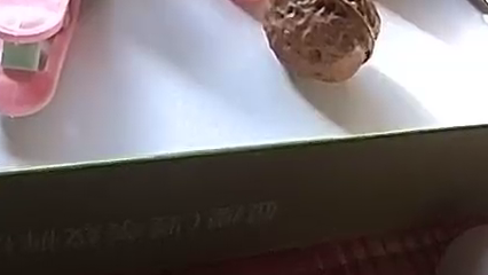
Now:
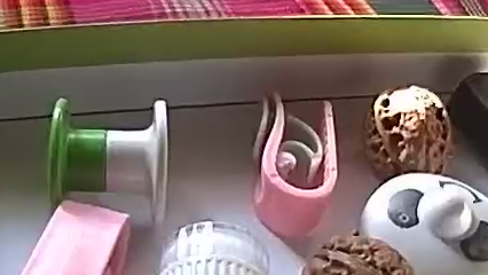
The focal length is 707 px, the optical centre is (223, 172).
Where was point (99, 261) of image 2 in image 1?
out of view
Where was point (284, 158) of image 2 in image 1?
out of view
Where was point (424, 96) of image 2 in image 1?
out of view
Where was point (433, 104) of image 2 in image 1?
out of view
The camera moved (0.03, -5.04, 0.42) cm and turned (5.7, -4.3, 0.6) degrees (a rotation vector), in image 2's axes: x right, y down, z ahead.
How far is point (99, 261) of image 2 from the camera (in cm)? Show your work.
Match in image 1: out of view, so can't triangulate
Estimated depth: about 16.2 cm
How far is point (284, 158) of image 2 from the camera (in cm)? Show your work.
Match in image 1: out of view, so can't triangulate
Estimated depth: about 20.4 cm
